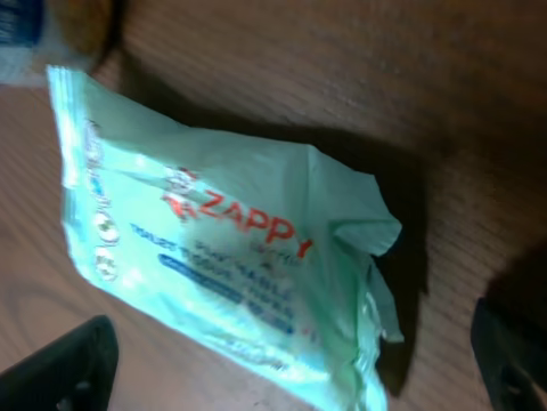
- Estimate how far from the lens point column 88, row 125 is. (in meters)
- The depth is 0.115 m.
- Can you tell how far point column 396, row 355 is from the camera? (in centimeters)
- About 11.1 cm from the camera.
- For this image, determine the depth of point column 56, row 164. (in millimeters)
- It's about 168 mm away.
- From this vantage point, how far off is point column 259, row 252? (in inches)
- Close to 3.6 in.
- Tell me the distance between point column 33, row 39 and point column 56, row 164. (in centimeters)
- ~7.1 cm
